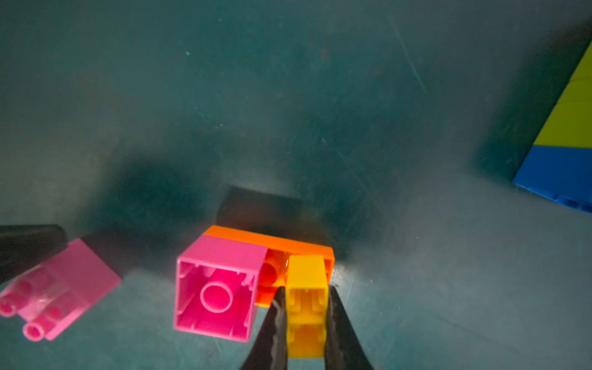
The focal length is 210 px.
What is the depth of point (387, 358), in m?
0.128
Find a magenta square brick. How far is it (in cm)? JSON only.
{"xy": [219, 265], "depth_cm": 8.0}
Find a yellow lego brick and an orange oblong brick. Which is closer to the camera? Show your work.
Yellow lego brick: pixel (307, 287), depth ≈ 7.3 cm
Orange oblong brick: pixel (280, 247), depth ≈ 9.9 cm
Comparison: 7.3 < 9.9
Closer to the camera: yellow lego brick
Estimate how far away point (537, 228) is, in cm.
11.0
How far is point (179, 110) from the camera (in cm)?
10.3
